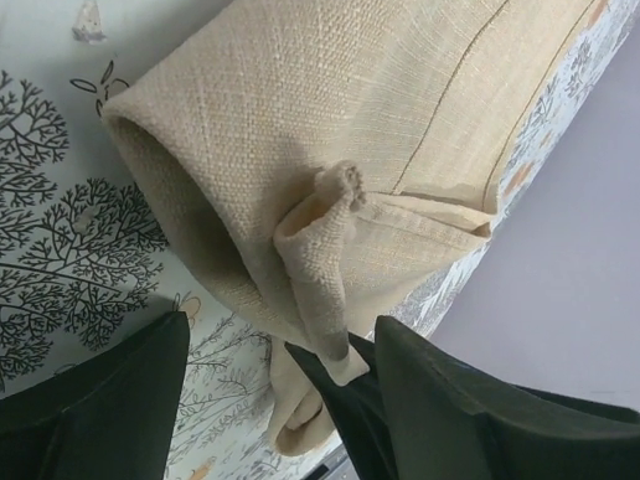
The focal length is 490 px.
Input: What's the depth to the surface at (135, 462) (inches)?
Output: 3.9 in
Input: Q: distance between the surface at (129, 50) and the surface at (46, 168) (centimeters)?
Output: 2.6 cm
